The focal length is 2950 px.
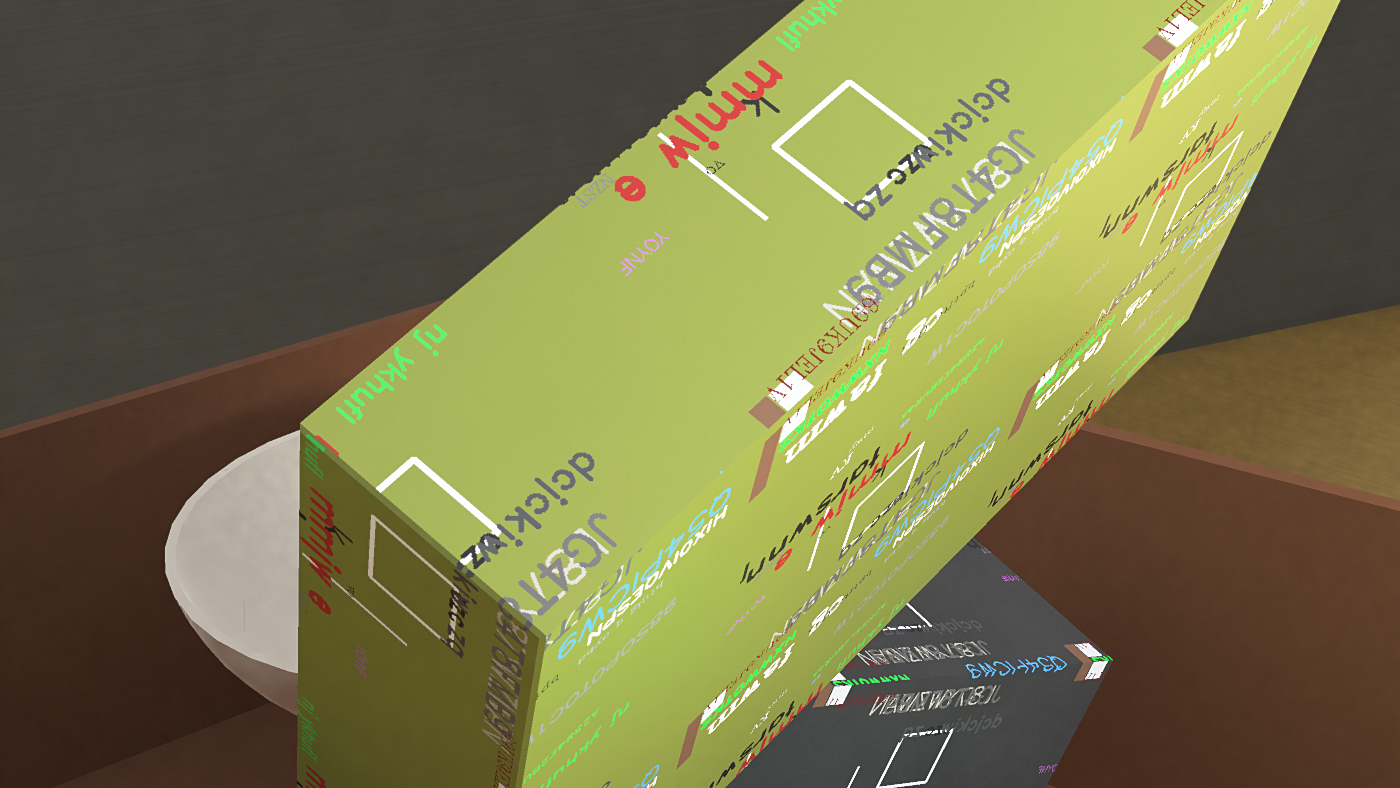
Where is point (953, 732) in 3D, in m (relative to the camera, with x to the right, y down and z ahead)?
(0.066, 0.088, 0.768)

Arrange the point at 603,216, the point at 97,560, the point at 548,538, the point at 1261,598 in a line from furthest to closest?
the point at 97,560 > the point at 1261,598 > the point at 603,216 > the point at 548,538

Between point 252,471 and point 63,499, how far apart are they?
0.060m

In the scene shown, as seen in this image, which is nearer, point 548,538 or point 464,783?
point 548,538

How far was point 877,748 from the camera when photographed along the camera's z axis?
75.0 cm

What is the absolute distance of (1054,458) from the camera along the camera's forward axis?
0.863 meters

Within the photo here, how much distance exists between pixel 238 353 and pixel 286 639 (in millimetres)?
2296

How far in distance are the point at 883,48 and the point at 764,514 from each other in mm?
87

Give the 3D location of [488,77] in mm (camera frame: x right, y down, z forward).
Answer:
(-229, -343, 3199)

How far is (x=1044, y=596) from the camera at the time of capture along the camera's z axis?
0.880m

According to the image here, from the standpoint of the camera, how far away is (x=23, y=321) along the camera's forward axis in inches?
119.43

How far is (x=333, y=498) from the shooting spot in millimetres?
489

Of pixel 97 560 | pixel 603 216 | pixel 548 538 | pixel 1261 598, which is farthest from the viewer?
pixel 97 560

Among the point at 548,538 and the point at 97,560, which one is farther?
the point at 97,560

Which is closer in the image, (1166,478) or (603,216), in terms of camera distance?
(603,216)

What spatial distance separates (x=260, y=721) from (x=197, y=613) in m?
0.147

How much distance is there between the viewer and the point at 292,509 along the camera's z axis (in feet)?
2.996

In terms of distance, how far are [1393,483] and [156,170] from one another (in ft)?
4.513

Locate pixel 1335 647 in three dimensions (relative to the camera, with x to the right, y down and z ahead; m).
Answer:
(0.173, 0.069, 0.806)

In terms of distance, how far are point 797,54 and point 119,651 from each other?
1.552ft

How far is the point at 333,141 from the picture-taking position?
3137mm

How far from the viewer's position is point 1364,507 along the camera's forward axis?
0.787m

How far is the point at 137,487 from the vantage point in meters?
0.929
